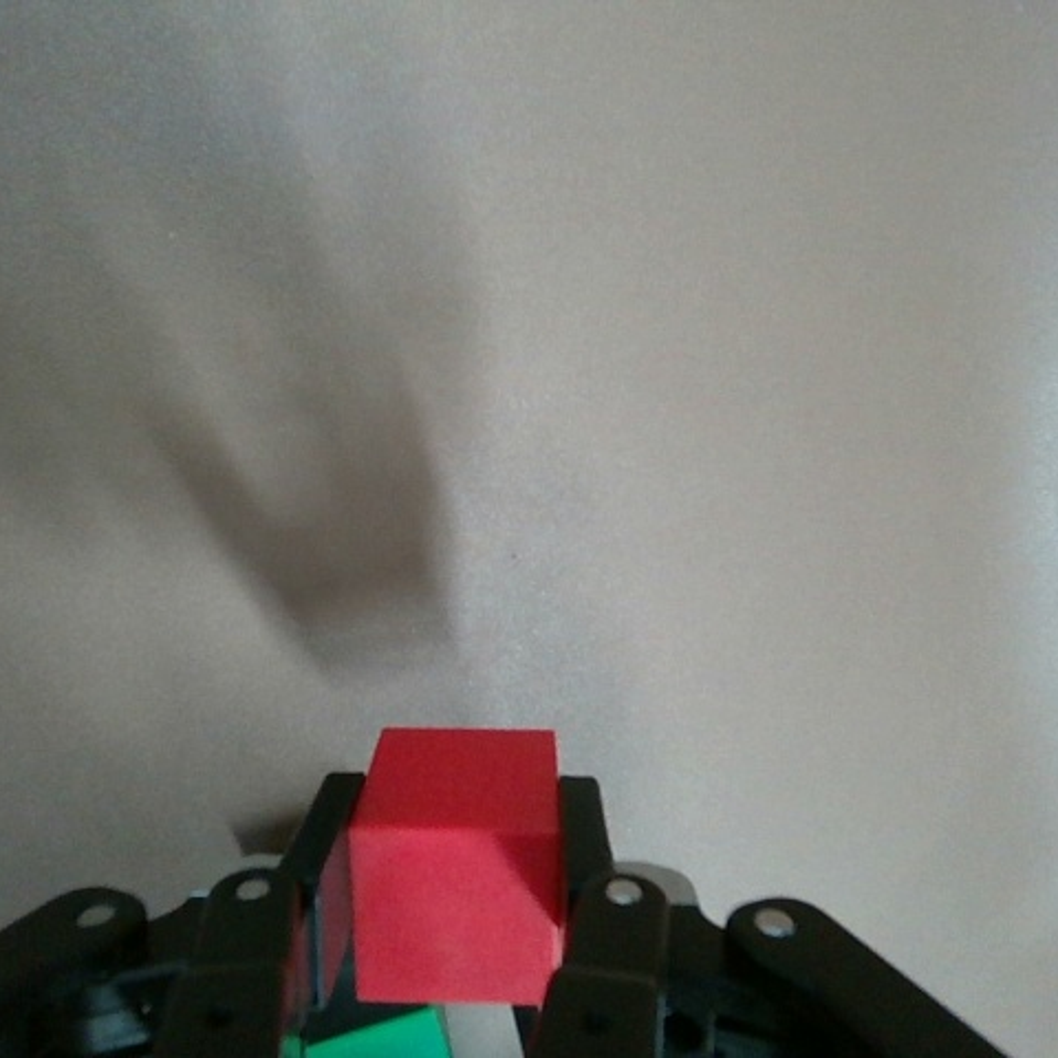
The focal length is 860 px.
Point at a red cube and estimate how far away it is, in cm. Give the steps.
Pixel: (455, 827)
Endpoints: (457, 730), (457, 1001)
Span in pixels = 1001 - 730 = 271 px
Actual span: about 4.7 cm
Distance = focal length * actual span / span in pixels = 860 * 4.7 / 271 = 14.9 cm
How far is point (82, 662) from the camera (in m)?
0.202
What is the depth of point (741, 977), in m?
0.105
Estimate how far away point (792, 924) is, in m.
0.107
